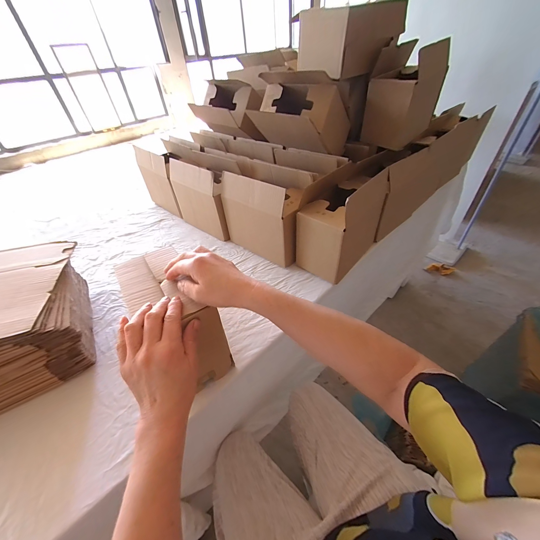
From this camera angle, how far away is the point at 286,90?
71.9 cm

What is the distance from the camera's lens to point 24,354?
404 mm

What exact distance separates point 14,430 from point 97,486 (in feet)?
0.65

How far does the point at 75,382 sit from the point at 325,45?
0.96 metres

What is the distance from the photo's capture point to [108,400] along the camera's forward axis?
1.446 feet

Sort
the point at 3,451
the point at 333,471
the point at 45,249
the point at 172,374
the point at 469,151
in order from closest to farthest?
1. the point at 172,374
2. the point at 3,451
3. the point at 333,471
4. the point at 45,249
5. the point at 469,151

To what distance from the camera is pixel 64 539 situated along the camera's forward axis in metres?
0.31

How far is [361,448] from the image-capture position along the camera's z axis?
0.50 metres

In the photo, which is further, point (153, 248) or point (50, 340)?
point (153, 248)

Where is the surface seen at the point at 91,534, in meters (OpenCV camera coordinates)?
(-0.231, 0.342, 0.319)

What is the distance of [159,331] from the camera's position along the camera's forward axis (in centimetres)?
30.6

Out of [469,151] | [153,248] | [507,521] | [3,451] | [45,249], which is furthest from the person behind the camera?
[469,151]

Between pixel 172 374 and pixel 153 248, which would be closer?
pixel 172 374

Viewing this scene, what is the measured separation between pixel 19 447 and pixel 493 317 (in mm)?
1758

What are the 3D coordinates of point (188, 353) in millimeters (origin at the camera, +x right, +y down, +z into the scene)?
(-105, 107, 317)

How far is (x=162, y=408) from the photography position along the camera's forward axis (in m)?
0.28

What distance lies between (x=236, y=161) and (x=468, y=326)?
4.586ft

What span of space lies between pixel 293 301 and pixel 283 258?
348mm

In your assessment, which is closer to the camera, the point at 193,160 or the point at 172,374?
the point at 172,374

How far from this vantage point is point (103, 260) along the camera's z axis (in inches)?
30.09

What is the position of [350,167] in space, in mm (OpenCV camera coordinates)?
(220, -281, 672)

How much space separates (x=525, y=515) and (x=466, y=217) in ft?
6.50

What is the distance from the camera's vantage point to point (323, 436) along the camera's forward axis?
0.56 meters
